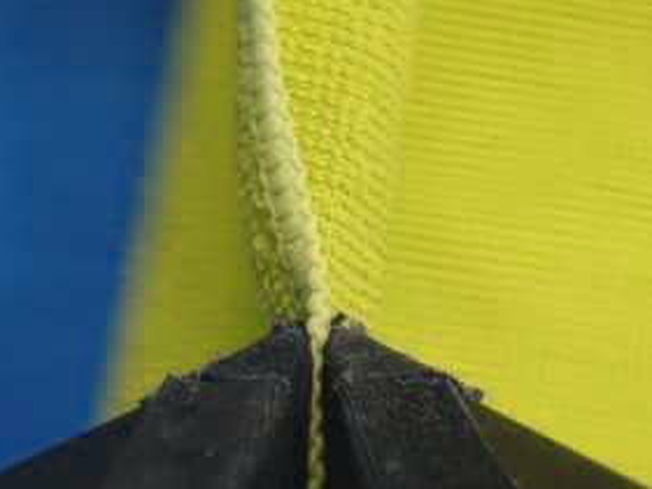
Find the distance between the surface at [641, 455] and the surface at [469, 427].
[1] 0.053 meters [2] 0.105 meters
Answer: [2] 0.105 meters
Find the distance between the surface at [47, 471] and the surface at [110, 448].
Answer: 0.005 meters
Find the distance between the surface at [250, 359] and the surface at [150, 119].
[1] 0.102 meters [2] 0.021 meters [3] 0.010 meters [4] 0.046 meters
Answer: [1] 0.102 meters
